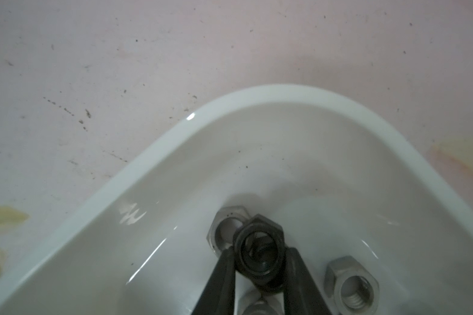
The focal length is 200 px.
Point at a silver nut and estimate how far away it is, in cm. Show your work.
Pixel: (351, 286)
Opposite edges: (335, 303), (368, 272)
Size in the image = sqrt((368 - 335)^2 + (303 - 272)^2) = 45 px
True size: about 2.3 cm
Depth = focal length * true size / size in the image = 200 * 2.3 / 45 = 10.2 cm
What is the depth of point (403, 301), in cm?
11.4
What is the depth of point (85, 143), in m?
0.122
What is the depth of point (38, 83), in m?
0.127
